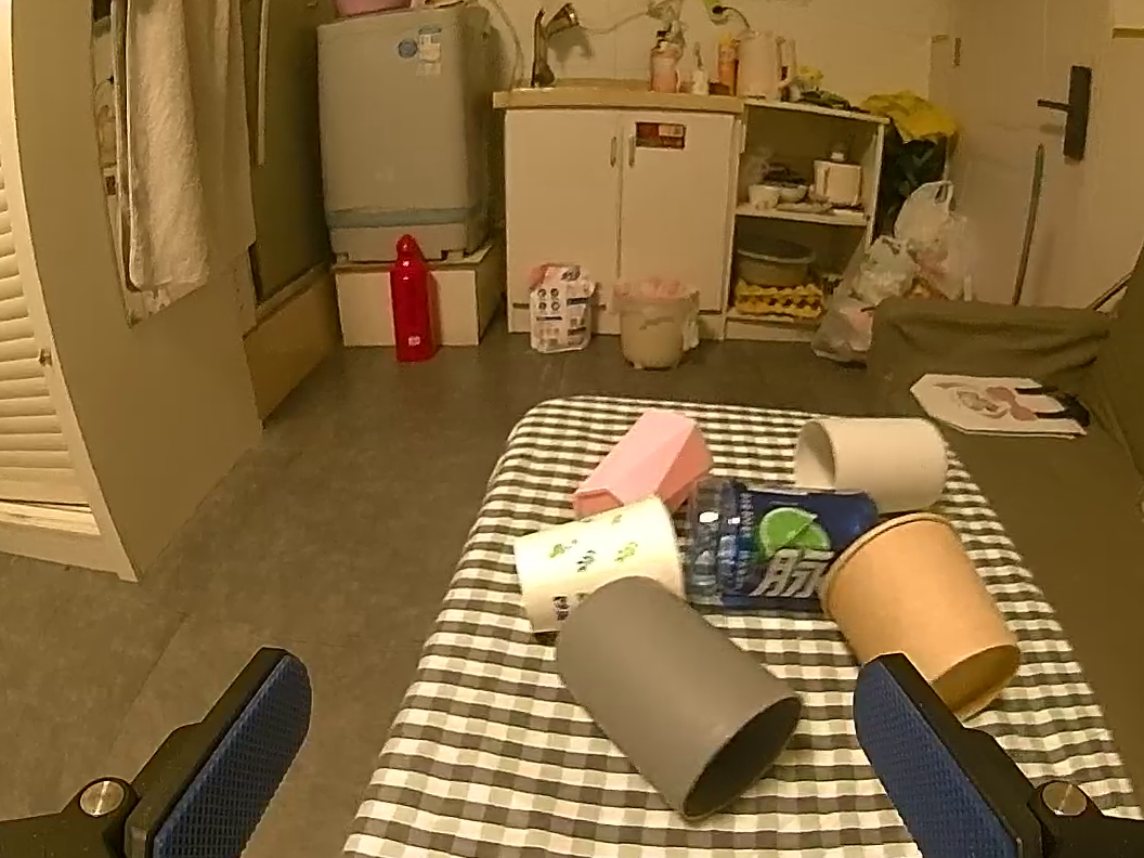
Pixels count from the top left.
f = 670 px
(1) If a curtain were drawn across the photo starting from the right edge, would the blue bottle seen at x=764, y=549 be hidden before the centre is?
Solution: yes
(2) If the robot finishes with the red bottle seen at x=408, y=281 and moves on to the blue bottle seen at x=764, y=549, is its sideways motion in the image to the right or left?
Solution: right
(3) In the camera's image, would moving the grey cup seen at x=698, y=711 straight to the right head it toward the red bottle seen at x=408, y=281?
Solution: no
(4) Split the photo with one vertical cut so the brown paper cup seen at x=908, y=594 and the grey cup seen at x=698, y=711 land in different parts: is the grey cup seen at x=698, y=711 in the right or left part?
Solution: left
(5) If this photo were rotated 90 degrees counterclockwise, would the brown paper cup seen at x=908, y=594 be below or above the white cup seen at x=564, y=564?
Solution: above
